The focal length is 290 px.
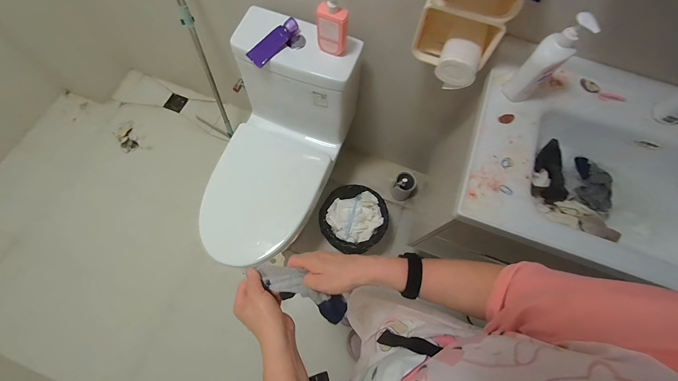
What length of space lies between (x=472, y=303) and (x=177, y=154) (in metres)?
1.600

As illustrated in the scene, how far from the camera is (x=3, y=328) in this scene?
48.18 inches

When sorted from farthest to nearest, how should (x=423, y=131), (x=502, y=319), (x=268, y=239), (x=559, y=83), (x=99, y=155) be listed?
(x=99, y=155) > (x=423, y=131) > (x=268, y=239) > (x=559, y=83) > (x=502, y=319)

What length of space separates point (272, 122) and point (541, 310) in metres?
1.014

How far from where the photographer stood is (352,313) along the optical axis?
32.39 inches

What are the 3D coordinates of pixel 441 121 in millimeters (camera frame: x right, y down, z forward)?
(408, -276, 1143)

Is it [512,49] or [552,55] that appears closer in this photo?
[552,55]

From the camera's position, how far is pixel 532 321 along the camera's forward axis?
306 mm

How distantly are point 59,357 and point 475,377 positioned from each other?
173.0 cm

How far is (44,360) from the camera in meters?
1.223

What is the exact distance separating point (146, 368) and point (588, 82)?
1987 millimetres

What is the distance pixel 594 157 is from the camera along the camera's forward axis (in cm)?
79.3

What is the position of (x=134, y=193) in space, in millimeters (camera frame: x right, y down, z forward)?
(-1053, 14, 1479)

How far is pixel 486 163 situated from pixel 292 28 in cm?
63.8

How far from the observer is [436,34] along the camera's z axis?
2.398ft

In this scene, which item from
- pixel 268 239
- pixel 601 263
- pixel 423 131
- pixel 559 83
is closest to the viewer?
pixel 601 263

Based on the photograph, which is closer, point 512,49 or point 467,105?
point 512,49

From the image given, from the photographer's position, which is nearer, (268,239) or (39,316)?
(268,239)

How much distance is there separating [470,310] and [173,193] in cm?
157.2

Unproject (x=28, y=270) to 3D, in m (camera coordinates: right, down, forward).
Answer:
(-1.395, 0.362, 1.291)

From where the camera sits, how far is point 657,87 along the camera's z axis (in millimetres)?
705

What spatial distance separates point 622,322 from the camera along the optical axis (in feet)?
0.752

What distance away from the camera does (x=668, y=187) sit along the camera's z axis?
76.1cm
